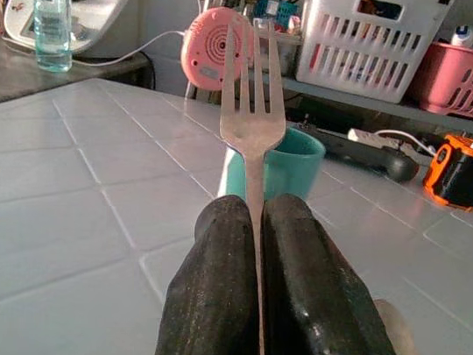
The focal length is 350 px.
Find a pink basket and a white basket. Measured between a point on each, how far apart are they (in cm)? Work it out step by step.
Pink basket: pixel (463, 74), depth ≈ 65.0 cm
White basket: pixel (371, 39), depth ≈ 65.2 cm
Gap in the image plane ≈ 18.1 cm
Depth gap = 65.2 − 65.0 = 0.2 cm
Straight-line distance = √(gap in the image plane² + depth gap²) = √(18.1² + 0.2²) = 18.1 cm
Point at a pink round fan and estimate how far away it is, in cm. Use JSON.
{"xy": [210, 46], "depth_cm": 66.5}
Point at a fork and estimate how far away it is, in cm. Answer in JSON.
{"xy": [253, 134], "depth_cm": 12.3}
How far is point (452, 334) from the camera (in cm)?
26.4
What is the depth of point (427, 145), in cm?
63.0
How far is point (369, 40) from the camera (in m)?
0.653
